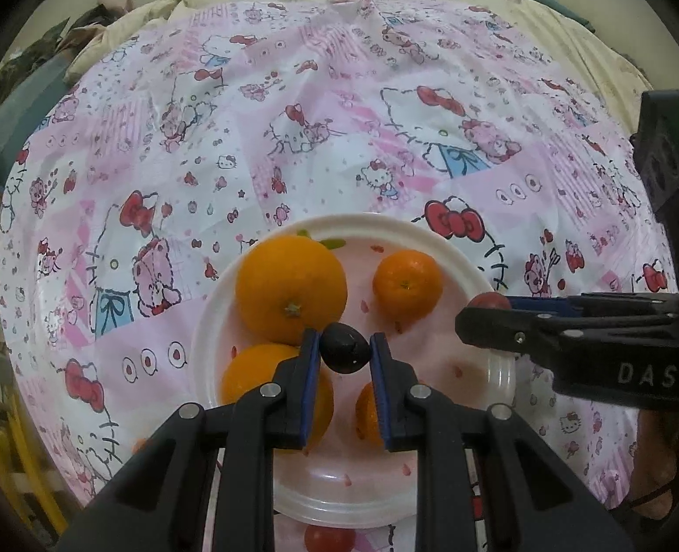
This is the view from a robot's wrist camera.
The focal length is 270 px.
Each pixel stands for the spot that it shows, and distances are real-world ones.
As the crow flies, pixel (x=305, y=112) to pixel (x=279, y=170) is 77 mm.
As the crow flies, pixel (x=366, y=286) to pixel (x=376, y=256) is 21 mm.
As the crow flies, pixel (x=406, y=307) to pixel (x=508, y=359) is 75 mm.
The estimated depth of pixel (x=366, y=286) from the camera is 180 mm.
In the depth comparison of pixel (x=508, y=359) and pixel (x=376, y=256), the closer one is pixel (x=508, y=359).
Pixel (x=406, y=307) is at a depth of 149 mm.
